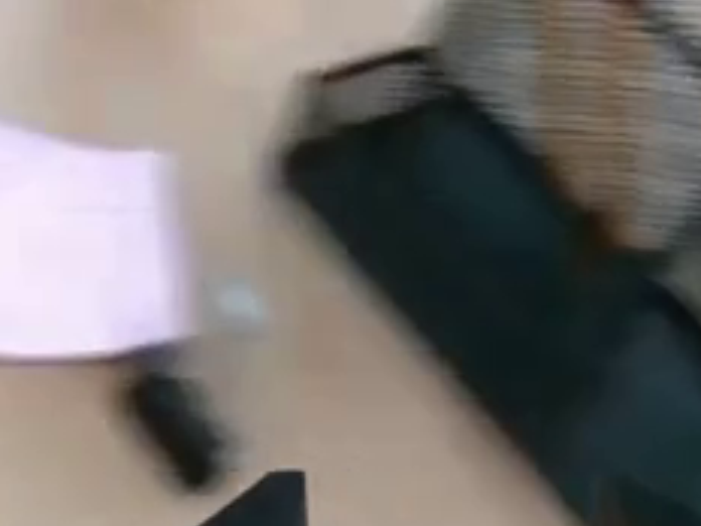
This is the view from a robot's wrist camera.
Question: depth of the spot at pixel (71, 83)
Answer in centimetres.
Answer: ~30.9 centimetres

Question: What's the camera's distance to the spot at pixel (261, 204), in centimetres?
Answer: ~30.5 centimetres

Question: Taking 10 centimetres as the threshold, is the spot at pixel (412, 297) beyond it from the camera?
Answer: yes

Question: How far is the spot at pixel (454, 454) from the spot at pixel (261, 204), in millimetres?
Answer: ~98 millimetres

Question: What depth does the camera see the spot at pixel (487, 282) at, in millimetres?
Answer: ~305 millimetres

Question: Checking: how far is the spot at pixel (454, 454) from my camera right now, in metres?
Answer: ~0.271 metres

